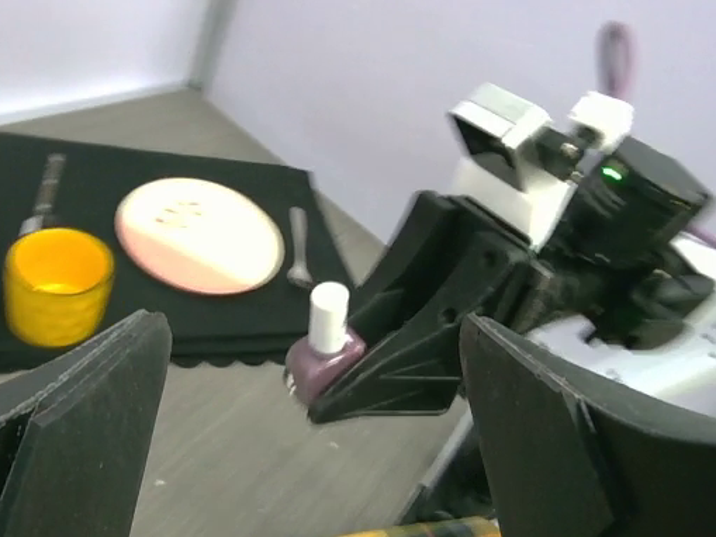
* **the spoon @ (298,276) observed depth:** 73.4 centimeters
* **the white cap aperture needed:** 1.5 centimeters
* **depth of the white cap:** 23.0 centimeters
